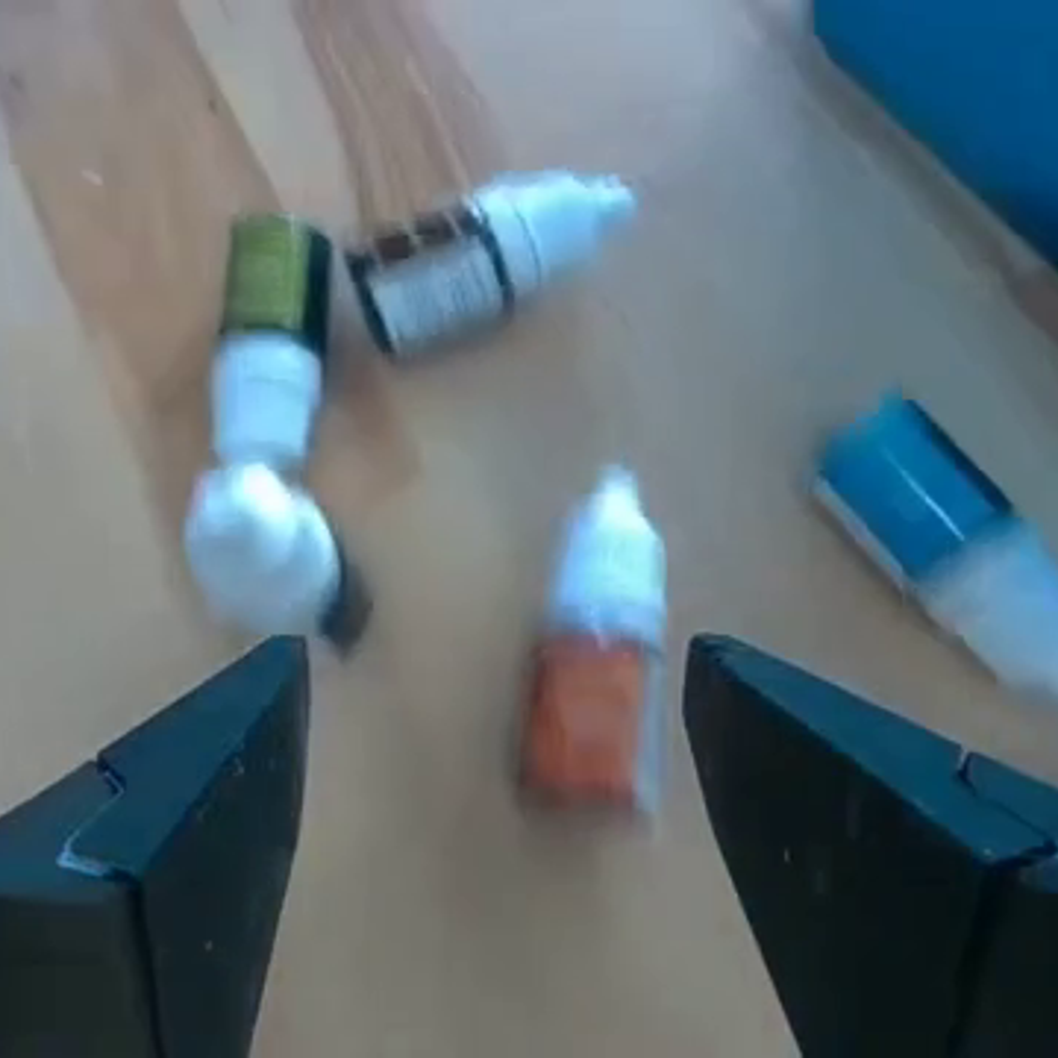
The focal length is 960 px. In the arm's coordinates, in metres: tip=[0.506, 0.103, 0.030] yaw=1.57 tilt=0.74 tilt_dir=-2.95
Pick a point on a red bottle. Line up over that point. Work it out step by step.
Red bottle: pixel (589, 674)
Going straight down, the gripper lands at: (535, 724)
Offset right in the picture ~ 0.008 m
Offset up in the picture ~ 0.007 m
Picture right, in the arm's axes = (cos(yaw), sin(yaw)) = (cos(1.57), sin(1.57)) = (0.001, 1.000)
Picture up, in the arm's axes = (-sin(yaw), cos(yaw)) = (-1.000, 0.001)
Move = offset right * picture right + offset up * picture up = 0.008 * (0.001, 1.000) + 0.007 * (-1.000, 0.001) = (-0.007, 0.008) m
Target = tip + move = (0.506, 0.103) + (-0.007, 0.008) = (0.499, 0.111) m
Length of the move = sqrt((-0.007)**2 + 0.008**2) = 0.011 m
Lined up before moving (within 0.02 m)? 0.011 < 0.02, so yes
